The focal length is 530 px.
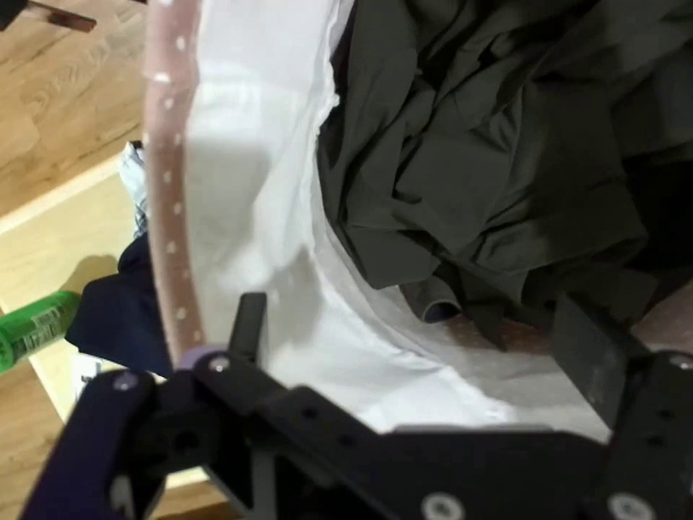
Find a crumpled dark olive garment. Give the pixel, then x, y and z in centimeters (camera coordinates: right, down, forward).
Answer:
(484, 165), at (10.8, -7.4, 42.4)

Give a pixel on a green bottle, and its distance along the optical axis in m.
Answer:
[19, 333], 0.653 m

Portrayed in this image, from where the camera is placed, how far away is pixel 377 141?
416 mm

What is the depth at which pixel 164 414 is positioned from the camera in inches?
4.23

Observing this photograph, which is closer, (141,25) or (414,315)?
(414,315)

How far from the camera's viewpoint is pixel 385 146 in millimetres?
415

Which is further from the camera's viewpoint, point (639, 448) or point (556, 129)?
point (556, 129)

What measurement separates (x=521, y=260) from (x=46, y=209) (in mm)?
663

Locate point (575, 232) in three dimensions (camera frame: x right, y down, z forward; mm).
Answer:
(175, -21, 417)

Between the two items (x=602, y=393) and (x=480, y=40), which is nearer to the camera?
(x=602, y=393)

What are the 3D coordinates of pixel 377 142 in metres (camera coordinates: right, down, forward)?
(0.023, -0.091, 0.415)

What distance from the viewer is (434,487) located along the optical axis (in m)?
0.073

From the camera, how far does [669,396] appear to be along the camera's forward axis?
0.334ft

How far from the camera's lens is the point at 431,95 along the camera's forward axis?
44.3cm

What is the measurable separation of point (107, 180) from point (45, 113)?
2.235 feet

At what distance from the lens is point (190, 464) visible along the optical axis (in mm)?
114

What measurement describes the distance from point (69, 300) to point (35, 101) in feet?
2.373

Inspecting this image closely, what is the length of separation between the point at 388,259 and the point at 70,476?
0.384m

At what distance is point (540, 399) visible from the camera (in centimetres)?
39.3
